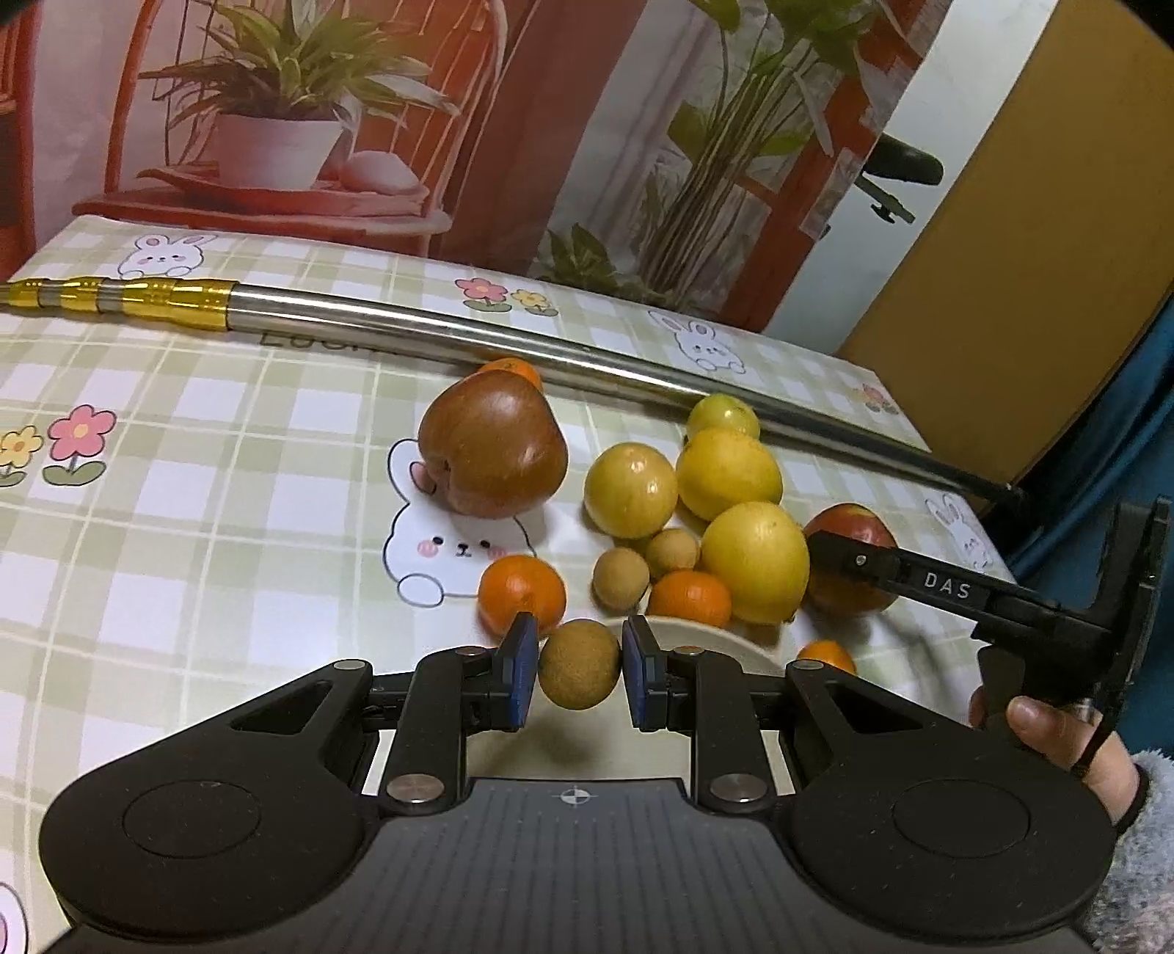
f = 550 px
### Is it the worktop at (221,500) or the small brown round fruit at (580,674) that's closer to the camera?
The small brown round fruit.

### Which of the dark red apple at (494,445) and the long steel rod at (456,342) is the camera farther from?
The long steel rod.

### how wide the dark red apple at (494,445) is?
About 6.1 cm.

